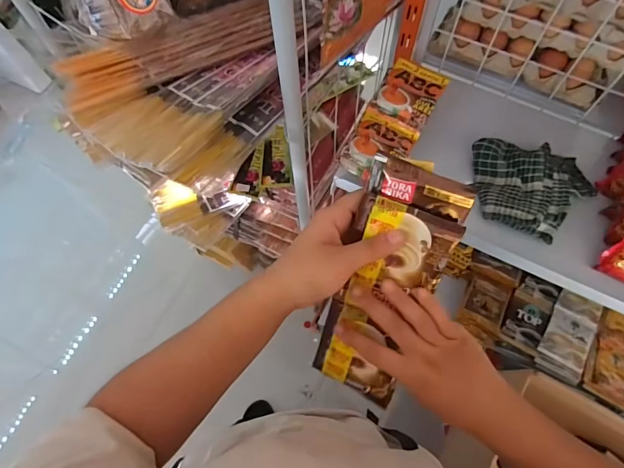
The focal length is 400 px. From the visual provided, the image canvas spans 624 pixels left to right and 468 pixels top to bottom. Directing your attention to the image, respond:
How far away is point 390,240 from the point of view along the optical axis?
329mm

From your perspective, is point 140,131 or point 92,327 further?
point 92,327

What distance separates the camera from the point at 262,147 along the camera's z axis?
0.703m

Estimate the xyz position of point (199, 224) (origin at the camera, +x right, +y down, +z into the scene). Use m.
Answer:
(-0.250, -0.020, 0.917)

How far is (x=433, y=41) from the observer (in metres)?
0.694

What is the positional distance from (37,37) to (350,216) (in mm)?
610

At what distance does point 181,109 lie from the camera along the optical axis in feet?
1.563

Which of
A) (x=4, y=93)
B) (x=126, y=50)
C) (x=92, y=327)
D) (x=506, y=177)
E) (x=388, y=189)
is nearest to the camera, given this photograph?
(x=388, y=189)

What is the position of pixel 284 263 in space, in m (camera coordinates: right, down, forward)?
(-0.022, 0.024, 0.335)

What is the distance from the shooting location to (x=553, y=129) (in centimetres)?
76.2

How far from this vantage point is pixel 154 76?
0.488 metres

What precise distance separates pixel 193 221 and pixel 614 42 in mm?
822

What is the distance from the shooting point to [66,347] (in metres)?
2.498

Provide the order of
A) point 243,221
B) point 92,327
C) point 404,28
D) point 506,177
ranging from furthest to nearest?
point 92,327 > point 243,221 > point 404,28 > point 506,177

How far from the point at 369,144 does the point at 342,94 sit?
0.957 ft

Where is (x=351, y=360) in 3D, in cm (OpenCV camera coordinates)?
(4.0, 12.6, 39.9)

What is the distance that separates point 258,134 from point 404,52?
35.0 centimetres

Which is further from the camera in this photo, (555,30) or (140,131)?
(555,30)

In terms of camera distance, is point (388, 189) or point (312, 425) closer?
point (388, 189)

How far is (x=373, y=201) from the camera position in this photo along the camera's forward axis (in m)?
0.334

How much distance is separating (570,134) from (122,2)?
75.0 cm

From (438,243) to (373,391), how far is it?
17.3cm

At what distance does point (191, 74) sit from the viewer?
0.515 metres
